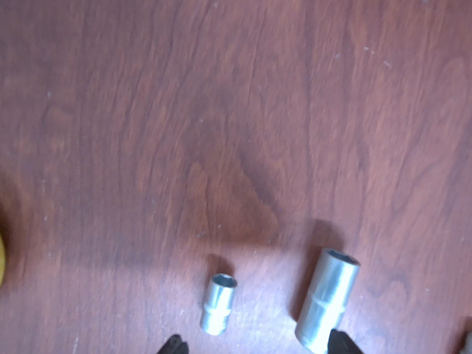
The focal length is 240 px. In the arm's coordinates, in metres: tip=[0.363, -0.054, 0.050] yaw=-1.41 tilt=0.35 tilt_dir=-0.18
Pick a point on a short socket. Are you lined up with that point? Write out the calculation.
Short socket: pixel (218, 299)
Going straight down, the gripper lands at: (253, 292)
Gap right in the image ≈ -0.017 m
Gap up in the image ≈ 0.005 m (measured parallel to the ground, though from here the point appears below the landing spot)
Image right, in the arm's axes = (cos(yaw), sin(yaw)) = (cos(-1.41), sin(-1.41)) = (0.160, -0.987)
Image up, in the arm's axes = (-sin(yaw), cos(yaw)) = (0.987, 0.160)
Move = gap right · image right + gap up · image up = -0.017 · (0.160, -0.987) + 0.005 · (0.987, 0.160) = (0.002, 0.018) m
Goal = tip + move = (0.363, -0.054) + (0.002, 0.018) = (0.365, -0.036) m
Distance to move = √(0.002² + 0.018²) = 0.018 m
Lined up (within 0.02 m)? 0.018 < 0.02, so yes
